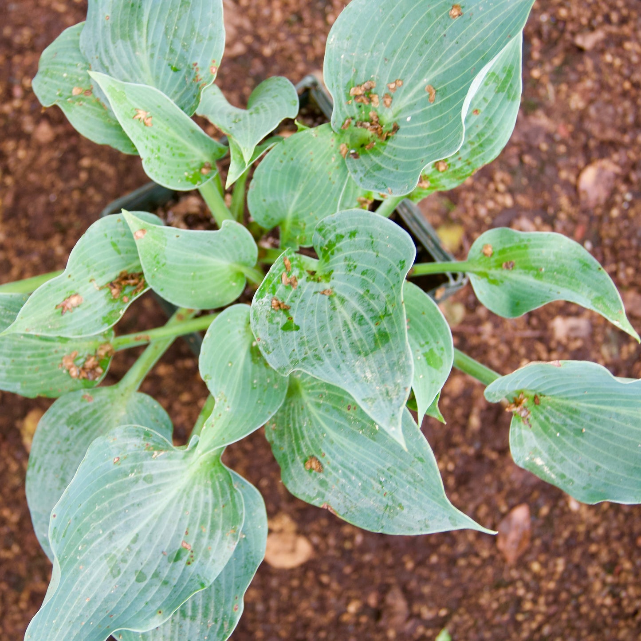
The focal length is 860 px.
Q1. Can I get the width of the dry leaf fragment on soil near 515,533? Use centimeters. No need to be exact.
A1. 2 cm

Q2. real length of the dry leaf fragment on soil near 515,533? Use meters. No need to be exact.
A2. 0.04 m

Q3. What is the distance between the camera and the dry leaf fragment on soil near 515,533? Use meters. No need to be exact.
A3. 0.51 m

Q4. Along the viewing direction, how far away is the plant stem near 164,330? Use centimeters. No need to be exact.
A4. 40 cm

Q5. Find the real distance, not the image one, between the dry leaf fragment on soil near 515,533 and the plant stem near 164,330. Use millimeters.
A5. 253 mm

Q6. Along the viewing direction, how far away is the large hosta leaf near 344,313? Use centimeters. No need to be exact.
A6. 33 cm

